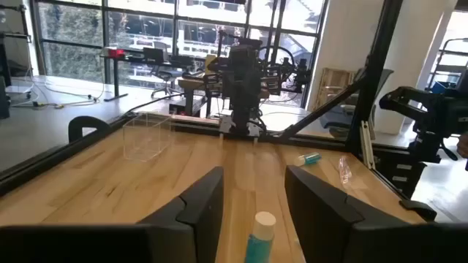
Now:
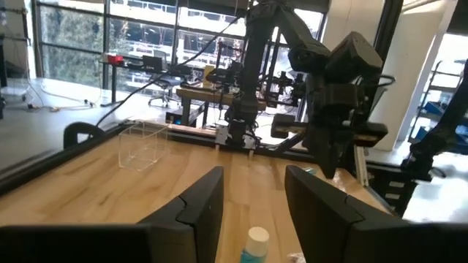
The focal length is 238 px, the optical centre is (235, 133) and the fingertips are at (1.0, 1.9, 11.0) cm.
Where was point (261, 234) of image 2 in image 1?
[268, 218]
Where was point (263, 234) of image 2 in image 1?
[270, 219]
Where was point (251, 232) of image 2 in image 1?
[258, 217]
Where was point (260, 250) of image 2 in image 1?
[268, 234]
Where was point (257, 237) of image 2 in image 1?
[264, 222]
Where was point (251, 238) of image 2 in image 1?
[259, 222]
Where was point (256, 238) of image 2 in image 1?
[263, 222]
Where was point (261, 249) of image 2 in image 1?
[268, 233]
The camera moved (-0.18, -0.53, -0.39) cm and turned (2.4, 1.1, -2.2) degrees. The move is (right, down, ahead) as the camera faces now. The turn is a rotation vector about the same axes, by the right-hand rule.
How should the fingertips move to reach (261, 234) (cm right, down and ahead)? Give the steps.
In image 1: (268, 218)
Lens distortion: small
Without the rotation = (268, 218) rotated by (-2.4, -1.1, 2.2) degrees = (260, 230)
Parallax in y = 230 - 234 = -4 px, too small to triangulate
Depth by eye ~ 25.2 cm
Right of the camera = (x - centre x) * depth / focal length = (261 - 235) * 25.2 / 238 = 2.8 cm
Down from the camera = (y - centre y) * depth / focal length = (234 - 133) * 25.2 / 238 = 10.7 cm
From the fingertips = (right, down, depth) - fingertips = (2.8, 10.7, 25.2) - (1.0, 1.9, 11.0) = (1.8, 8.8, 14.2) cm
Would closing now pinch that exact spot? no
